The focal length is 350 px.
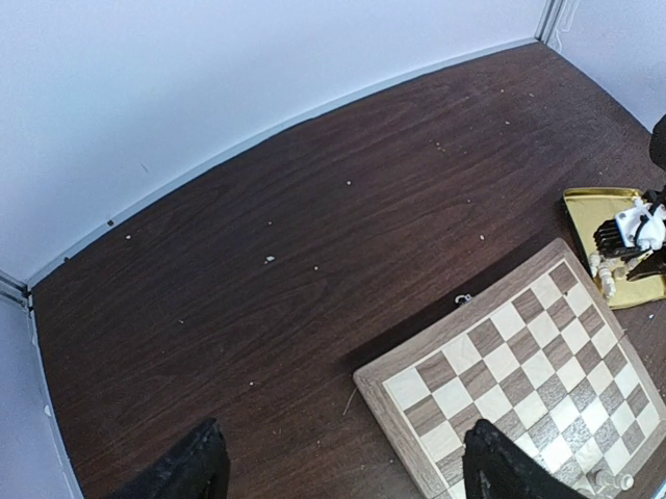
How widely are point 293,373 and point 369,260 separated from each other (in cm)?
14.9

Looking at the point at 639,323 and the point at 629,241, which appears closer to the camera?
the point at 629,241

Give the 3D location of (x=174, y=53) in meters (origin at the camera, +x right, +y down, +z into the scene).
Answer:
(-0.195, -0.240, 0.327)

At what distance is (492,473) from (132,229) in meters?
0.493

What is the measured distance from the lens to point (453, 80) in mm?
527

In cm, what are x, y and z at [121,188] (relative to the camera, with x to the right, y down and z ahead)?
(-31.4, -10.2, 42.5)

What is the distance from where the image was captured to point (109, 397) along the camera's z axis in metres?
0.331

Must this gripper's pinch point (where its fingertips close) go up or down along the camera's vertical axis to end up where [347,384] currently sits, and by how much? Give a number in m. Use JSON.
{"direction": "down", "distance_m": 0.071}

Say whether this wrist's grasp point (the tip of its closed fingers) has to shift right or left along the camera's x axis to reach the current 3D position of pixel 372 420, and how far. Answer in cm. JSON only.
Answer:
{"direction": "right", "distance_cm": 2.8}

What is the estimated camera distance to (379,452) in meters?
0.306

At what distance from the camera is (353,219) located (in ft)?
1.363

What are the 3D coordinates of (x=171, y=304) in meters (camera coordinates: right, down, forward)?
(-0.202, 0.052, 0.379)

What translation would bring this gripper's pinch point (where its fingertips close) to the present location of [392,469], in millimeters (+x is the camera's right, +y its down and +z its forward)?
(48, 150, 204)

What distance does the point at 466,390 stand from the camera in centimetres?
30.1

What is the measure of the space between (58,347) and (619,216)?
684 millimetres

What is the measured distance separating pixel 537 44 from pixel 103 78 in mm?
814

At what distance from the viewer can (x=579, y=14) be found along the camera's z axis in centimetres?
52.6

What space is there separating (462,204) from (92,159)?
1.584 ft

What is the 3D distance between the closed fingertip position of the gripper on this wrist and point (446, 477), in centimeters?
24.6

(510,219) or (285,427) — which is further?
(510,219)

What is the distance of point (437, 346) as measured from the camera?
0.318m

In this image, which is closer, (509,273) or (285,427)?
(285,427)

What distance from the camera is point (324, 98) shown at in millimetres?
507

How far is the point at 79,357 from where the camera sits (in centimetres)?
35.2

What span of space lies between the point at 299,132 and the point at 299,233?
0.169 metres
